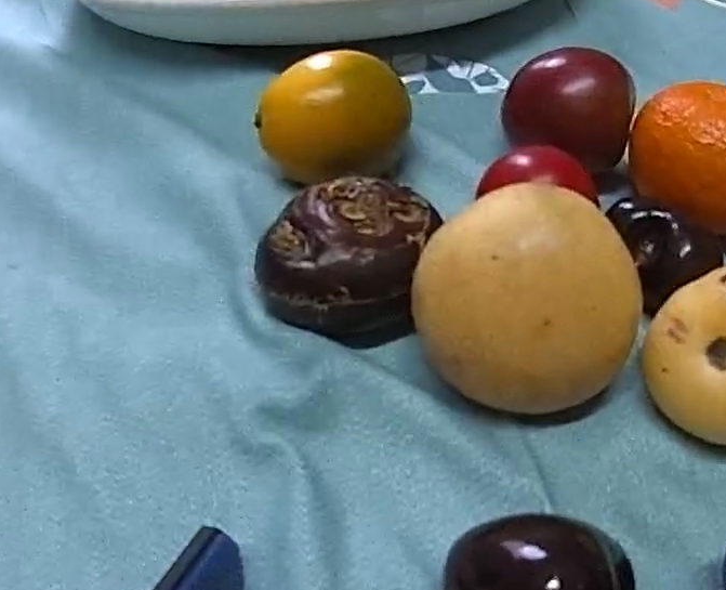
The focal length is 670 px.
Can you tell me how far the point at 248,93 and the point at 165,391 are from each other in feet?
0.383

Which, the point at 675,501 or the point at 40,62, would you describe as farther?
the point at 40,62

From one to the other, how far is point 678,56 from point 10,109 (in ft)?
0.886

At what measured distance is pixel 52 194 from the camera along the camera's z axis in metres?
0.189

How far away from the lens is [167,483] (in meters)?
0.126

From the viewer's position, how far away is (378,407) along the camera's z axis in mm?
135

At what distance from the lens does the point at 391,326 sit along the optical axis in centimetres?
14.7

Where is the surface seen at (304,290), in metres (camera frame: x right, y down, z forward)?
(-0.012, -0.001, 0.141)

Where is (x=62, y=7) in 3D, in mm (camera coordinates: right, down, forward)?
(-156, -144, 289)

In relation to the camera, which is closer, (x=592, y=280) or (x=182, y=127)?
(x=592, y=280)

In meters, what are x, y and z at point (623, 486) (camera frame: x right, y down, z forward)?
(0.051, 0.038, 0.121)

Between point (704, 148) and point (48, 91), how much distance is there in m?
0.229

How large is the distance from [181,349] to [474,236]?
72 mm

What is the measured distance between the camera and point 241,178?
0.187m

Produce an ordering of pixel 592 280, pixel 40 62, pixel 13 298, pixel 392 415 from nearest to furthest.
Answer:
pixel 592 280, pixel 392 415, pixel 13 298, pixel 40 62

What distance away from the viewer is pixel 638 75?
0.763 feet

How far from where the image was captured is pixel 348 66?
0.169 meters

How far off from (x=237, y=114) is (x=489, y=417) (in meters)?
0.132

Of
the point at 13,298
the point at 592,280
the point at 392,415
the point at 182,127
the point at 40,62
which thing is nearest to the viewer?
the point at 592,280

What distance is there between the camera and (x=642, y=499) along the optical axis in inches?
4.68

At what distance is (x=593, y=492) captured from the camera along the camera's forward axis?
121mm

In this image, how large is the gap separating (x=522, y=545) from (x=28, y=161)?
19.3 centimetres

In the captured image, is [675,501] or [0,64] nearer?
[675,501]
